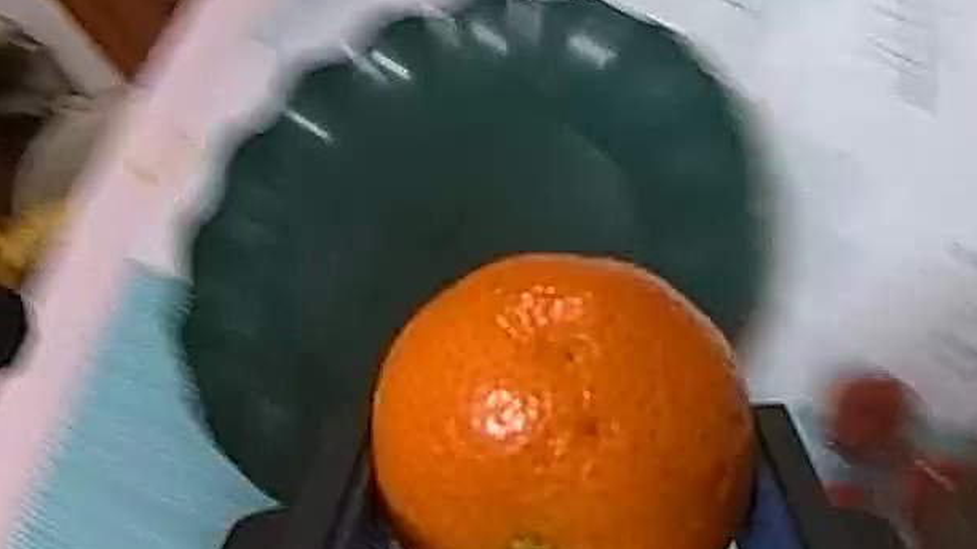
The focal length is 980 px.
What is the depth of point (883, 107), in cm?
37.7
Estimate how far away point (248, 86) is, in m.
0.478
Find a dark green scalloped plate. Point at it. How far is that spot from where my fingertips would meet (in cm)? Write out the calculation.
Where the fingertips would meet: at (570, 444), depth ≈ 12.9 cm
Dark green scalloped plate: at (498, 123), depth ≈ 41.2 cm
Ahead = object depth - fingertip depth = 41.2 - 12.9 = 28.3 cm
Right of the fingertips ≈ -2.8 cm
Down from the fingertips ≈ -5.8 cm
Straight-line distance = √(ahead² + right² + down²) = √(28.3² + (-2.8)² + (-5.8)²) = 29.0 cm
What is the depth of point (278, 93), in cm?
42.9
